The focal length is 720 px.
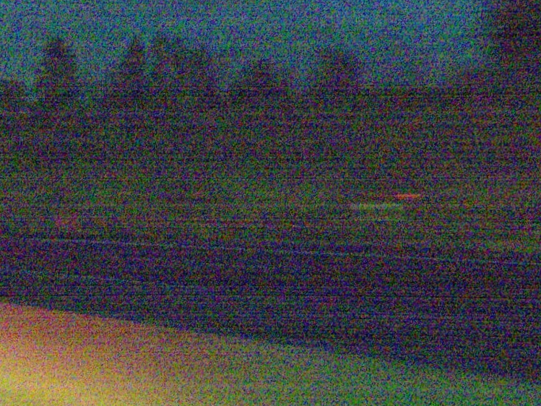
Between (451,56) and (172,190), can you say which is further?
(451,56)

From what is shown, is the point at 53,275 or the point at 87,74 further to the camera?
the point at 87,74

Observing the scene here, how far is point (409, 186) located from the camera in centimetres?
2799

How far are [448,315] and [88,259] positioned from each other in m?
11.1

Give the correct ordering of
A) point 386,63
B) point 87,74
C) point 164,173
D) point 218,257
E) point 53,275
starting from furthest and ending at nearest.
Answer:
point 87,74 > point 386,63 > point 164,173 > point 218,257 > point 53,275

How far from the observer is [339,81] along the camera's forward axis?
142ft

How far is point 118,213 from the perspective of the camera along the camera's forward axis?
3414 centimetres

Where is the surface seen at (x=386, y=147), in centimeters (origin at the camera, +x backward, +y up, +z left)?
(-3110, 230, -476)

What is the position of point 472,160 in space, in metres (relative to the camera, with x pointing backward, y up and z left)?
(-28.13, 1.55, -7.43)

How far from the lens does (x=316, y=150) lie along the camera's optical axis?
1298 inches

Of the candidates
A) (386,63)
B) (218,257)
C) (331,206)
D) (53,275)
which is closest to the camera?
(53,275)

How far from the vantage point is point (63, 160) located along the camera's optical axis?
4166cm

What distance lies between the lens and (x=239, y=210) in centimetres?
3024

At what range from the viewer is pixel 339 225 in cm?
2355

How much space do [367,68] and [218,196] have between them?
92.1 ft

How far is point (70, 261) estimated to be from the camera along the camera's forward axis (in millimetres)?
17969

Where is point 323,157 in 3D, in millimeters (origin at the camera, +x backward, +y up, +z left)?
(-32211, 1970, -2269)

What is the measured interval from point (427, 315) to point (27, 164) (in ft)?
125

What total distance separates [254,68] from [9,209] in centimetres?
2339

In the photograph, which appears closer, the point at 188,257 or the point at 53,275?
the point at 53,275

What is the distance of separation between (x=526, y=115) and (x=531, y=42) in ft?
52.3

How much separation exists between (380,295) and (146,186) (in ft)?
84.1

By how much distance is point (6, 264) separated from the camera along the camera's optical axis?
55.4 ft
